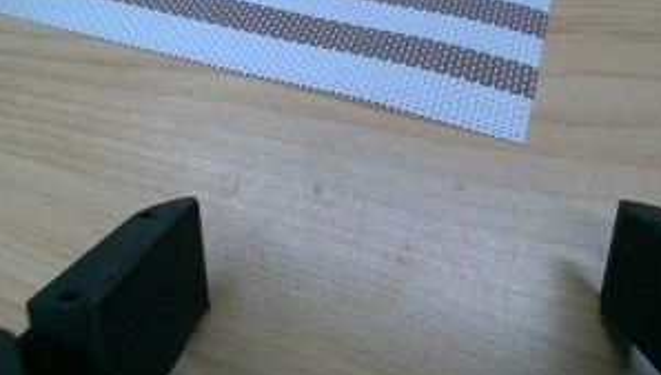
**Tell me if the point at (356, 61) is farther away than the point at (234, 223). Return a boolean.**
true

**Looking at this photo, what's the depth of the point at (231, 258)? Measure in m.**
0.11

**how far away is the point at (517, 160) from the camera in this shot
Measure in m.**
0.11

